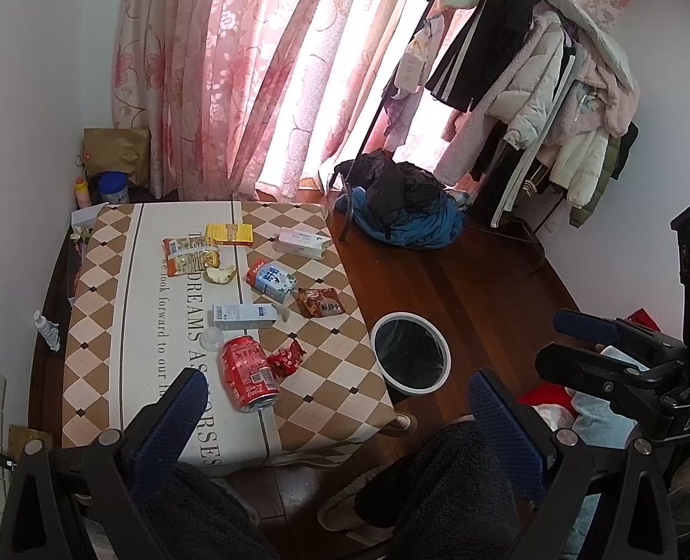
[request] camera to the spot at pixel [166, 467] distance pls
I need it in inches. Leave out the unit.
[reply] 2.8
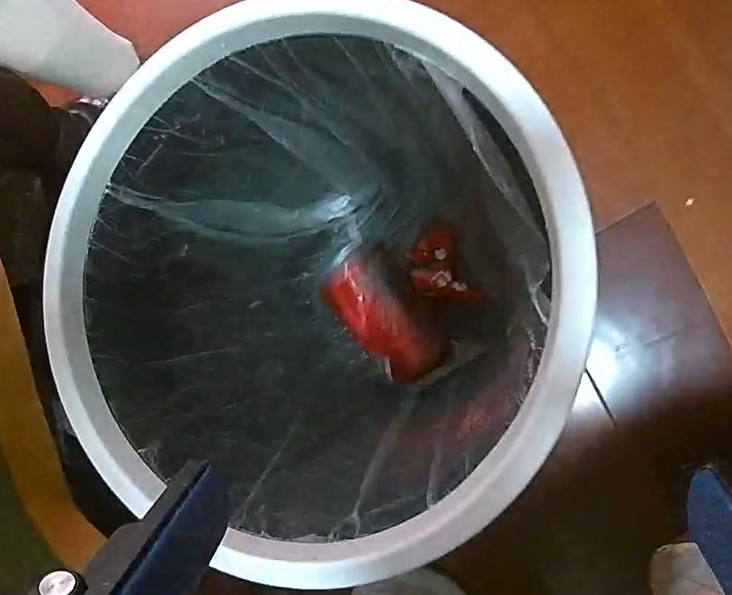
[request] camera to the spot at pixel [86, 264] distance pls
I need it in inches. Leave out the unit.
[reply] 10.0
